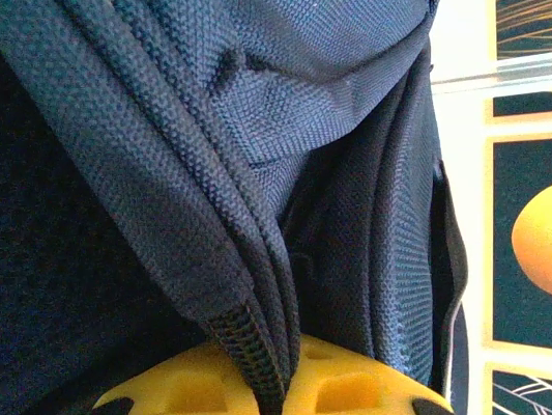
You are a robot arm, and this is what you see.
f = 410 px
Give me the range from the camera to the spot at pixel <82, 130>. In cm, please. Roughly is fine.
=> Around 5 cm.
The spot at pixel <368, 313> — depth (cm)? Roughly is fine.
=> The camera is 8 cm from the spot at pixel <368, 313>.
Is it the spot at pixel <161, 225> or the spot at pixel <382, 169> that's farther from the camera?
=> That's the spot at pixel <382, 169>.
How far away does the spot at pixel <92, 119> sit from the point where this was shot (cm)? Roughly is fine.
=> 5 cm.
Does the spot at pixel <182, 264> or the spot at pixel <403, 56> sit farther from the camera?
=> Farther: the spot at pixel <403, 56>
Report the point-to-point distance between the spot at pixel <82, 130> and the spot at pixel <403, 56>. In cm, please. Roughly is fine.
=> It comes to 9 cm.
